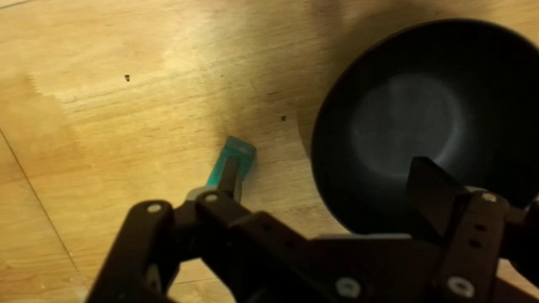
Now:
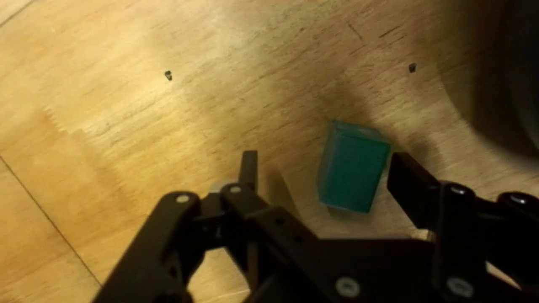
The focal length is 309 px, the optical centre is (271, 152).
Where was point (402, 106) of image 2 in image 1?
[273, 139]
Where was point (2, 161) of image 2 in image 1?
out of view
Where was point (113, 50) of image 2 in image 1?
[91, 49]
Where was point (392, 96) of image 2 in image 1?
[268, 131]
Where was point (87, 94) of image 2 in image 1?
[64, 73]
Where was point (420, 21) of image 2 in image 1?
[293, 92]
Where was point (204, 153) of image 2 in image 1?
[141, 135]
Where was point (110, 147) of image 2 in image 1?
[73, 114]
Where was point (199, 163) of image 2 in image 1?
[136, 141]
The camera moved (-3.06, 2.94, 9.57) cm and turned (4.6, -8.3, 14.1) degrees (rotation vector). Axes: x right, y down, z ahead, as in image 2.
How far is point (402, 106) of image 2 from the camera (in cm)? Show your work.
In image 1: (273, 139)
Lens distortion: small
Corrected for the turn = (273, 139) rotated by (-4.6, 8.3, -14.1) degrees = (317, 158)
Parallax in x = 317 − 402 = -85 px
Pixels from centre = 317 − 271 = 46 px
Depth = (focal length × move right − pixels from centre × move ahead) ÷ parallax = (309 × (-3.06) − 46 × 9.57) ÷ (-85) = (-945.54 − 440.22) ÷ (-85) = -1385.76 ÷ (-85) = 16.3 cm
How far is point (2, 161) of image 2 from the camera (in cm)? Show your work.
In image 1: out of view, so can't triangulate
Estimated depth ≈ 20.4 cm
